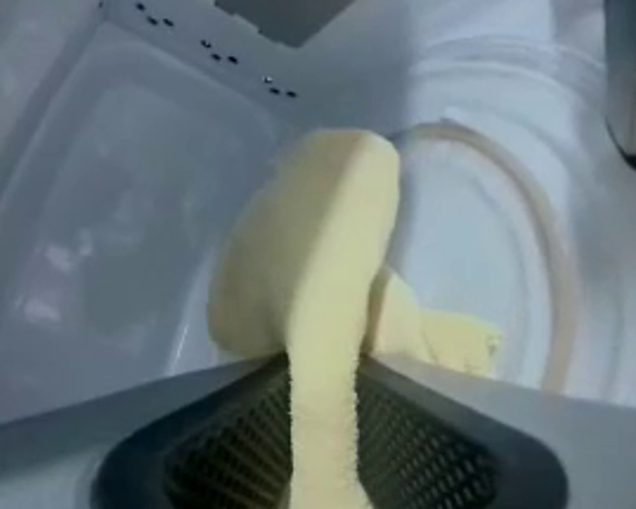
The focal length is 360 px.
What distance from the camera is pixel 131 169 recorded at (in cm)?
22.4

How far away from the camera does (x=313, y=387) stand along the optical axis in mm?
113

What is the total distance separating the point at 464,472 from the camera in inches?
2.71

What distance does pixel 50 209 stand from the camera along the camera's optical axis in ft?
0.641

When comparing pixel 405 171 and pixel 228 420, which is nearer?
pixel 228 420

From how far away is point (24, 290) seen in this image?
0.187 metres

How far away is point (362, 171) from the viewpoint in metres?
0.124

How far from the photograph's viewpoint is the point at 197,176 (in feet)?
0.820

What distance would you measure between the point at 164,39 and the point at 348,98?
13.6 cm

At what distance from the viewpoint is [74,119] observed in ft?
0.650

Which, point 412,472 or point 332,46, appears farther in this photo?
point 332,46

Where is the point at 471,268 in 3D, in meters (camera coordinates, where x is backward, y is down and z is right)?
(-0.126, 0.006, 0.056)

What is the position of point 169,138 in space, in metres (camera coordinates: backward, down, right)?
(-0.237, -0.081, -0.108)

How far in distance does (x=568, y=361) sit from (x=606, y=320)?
0.015 metres

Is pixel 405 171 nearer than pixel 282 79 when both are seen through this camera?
Yes

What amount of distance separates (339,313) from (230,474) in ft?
0.186

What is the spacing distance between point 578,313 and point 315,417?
85mm
